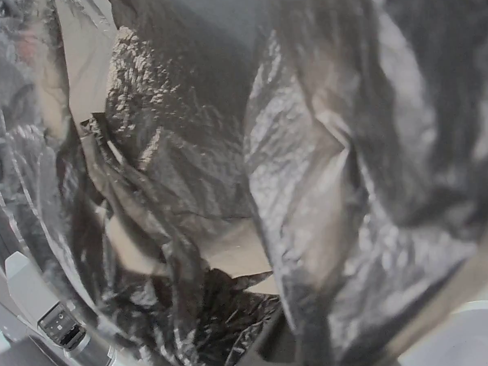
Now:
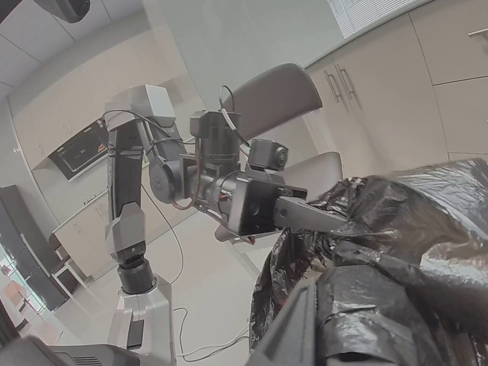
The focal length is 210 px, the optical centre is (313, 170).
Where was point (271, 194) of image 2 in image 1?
moved
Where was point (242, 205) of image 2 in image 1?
moved
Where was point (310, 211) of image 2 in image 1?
moved
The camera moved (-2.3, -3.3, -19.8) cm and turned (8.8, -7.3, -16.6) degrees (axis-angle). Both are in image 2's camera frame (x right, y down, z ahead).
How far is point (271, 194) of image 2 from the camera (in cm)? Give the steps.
In image 1: it moved, so can't triangulate
Depth: about 18.7 cm
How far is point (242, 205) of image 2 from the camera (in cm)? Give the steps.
In image 1: it moved, so can't triangulate
Depth: about 16.5 cm
